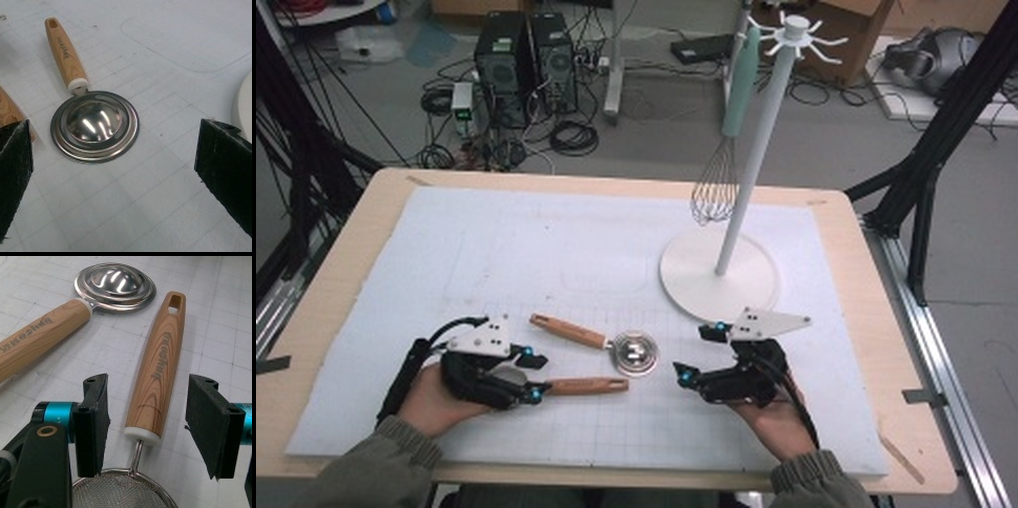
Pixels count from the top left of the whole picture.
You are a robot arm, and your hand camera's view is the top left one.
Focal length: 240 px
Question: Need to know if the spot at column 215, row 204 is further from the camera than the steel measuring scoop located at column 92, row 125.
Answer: No

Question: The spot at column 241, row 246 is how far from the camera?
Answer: That's 14.6 cm.

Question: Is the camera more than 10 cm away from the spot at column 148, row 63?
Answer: Yes

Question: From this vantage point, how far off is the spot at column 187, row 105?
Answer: 21.9 cm.

